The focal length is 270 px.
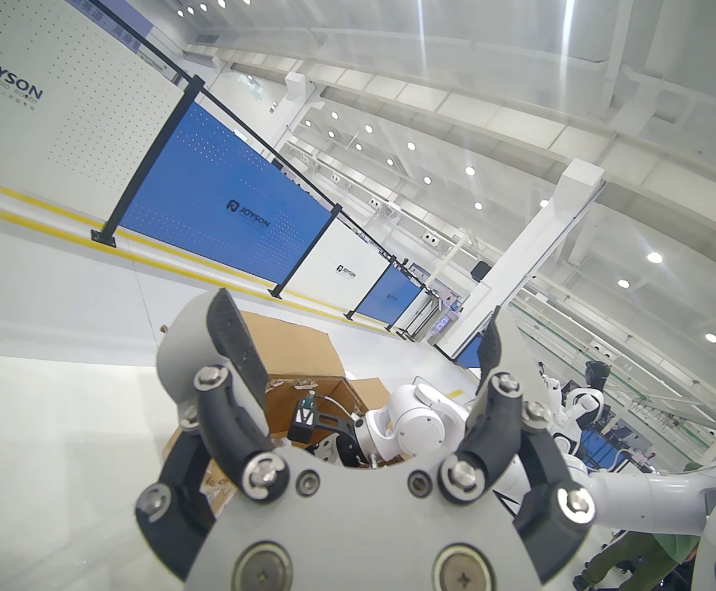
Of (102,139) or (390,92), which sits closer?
(102,139)

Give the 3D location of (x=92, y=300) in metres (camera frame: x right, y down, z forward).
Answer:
(-1.358, 0.022, 1.258)

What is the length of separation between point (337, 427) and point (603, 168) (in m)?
8.103

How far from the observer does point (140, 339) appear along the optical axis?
4.236ft

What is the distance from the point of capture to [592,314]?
770.0cm

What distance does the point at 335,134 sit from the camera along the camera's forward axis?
9632 mm

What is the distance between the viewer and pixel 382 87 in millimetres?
8276

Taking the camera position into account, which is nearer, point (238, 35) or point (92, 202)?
point (92, 202)

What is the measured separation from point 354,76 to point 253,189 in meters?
9.296

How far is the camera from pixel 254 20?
26.742 ft

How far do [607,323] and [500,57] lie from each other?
24.938ft

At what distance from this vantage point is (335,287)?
3414 millimetres

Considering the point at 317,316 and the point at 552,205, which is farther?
the point at 552,205

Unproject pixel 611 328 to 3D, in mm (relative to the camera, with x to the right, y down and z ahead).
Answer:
(7165, 945, 7404)

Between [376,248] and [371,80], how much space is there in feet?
26.710

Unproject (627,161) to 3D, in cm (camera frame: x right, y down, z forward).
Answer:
(579.9, -297.4, 542.5)

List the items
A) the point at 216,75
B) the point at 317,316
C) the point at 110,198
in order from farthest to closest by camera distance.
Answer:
the point at 216,75 > the point at 317,316 > the point at 110,198

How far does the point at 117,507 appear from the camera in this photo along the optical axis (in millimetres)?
290

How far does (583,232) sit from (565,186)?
6.746 feet

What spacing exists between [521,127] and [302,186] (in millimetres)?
6959

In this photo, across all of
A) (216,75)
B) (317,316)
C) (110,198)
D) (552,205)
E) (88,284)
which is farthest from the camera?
(216,75)

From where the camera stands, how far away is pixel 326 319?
11.156 ft

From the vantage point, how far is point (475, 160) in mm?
7976
